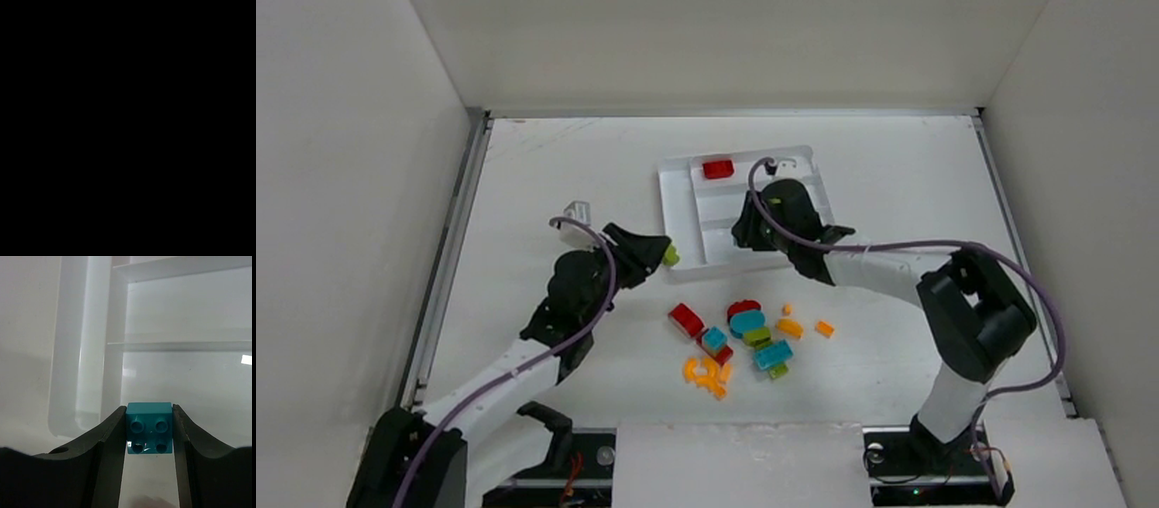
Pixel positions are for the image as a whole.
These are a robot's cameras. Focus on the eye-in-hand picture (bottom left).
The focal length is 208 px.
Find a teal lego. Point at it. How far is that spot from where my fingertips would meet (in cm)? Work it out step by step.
Where the fingertips would meet: pixel (150, 410), depth ~ 14.9 cm
Teal lego: pixel (149, 428), depth ~ 13.0 cm
Ahead = object depth - fingertip depth = 13.0 - 14.9 = -1.9 cm
Right of the fingertips ~ 0.0 cm
Down from the fingertips ~ 0.9 cm
Distance = sqrt(ahead**2 + right**2 + down**2) = sqrt((-1.9)**2 + 0.0**2 + 0.9**2) = 2.1 cm
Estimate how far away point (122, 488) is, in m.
0.239
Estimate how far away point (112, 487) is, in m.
0.095
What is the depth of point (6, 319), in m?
0.331
